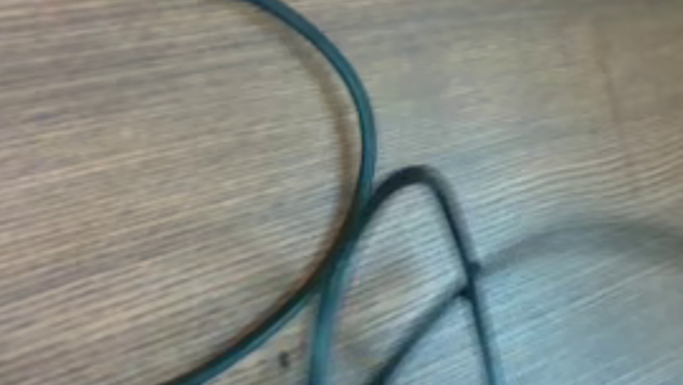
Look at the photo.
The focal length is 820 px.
Give me the direct distance from point [393, 56] to point [373, 241].
(A) 4.7 centimetres (B) 7.6 centimetres (C) 2.9 centimetres (D) 12.2 centimetres

B

Which lies at a shorter distance from the camera: point [332, 153] or point [666, 143]?
(A) point [666, 143] (B) point [332, 153]

B

Which one is more distant from the lens: point [575, 92] or point [373, 241]?
(A) point [575, 92] (B) point [373, 241]

A

is point [550, 148] closer than 60 centimetres to the camera
(A) No (B) Yes

B

How far would I have to move to get from point [666, 143] to point [550, 148] in a straight line?
(A) 3.9 centimetres (B) 5.6 centimetres (C) 7.9 centimetres

C

Distance, point [575, 92] to point [332, 153]?
(A) 5.9 centimetres (B) 2.7 centimetres (C) 13.0 centimetres

C

Estimate how far from the lens point [486, 155] is.
(A) 34.7 centimetres (B) 16.2 centimetres (C) 74.5 centimetres

A

Depth to point [393, 56], please.
(A) 16.6 centimetres (B) 33.5 centimetres

B

